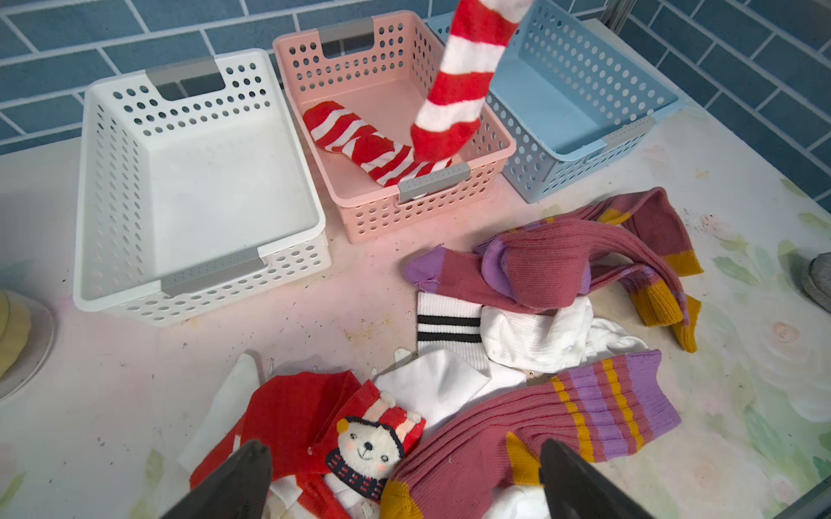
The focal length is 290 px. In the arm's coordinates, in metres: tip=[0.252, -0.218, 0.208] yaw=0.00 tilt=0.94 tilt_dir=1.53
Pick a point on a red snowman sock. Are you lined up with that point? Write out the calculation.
Red snowman sock: pixel (365, 444)
Going straight down, the gripper lands at: (394, 439)
Error right in the image ≈ -0.024 m
Error up in the image ≈ -0.003 m
Image right, in the arm's axes = (cos(yaw), sin(yaw)) = (cos(0.00), sin(0.00)) = (1.000, 0.000)
Image up, in the arm's axes = (-sin(yaw), cos(yaw)) = (0.000, 1.000)
Move = error right × image right + error up × image up = -0.024 × (1.000, 0.000) + (-0.003) × (0.000, 1.000) = (-0.024, -0.003) m
Goal = tip + move = (0.252, -0.218) + (-0.024, -0.003) = (0.228, -0.221) m
Distance to move = √((-0.024)² + (-0.003)²) = 0.024 m
Lined up (within 0.02 m)? 0.024 ≥ 0.02, so no
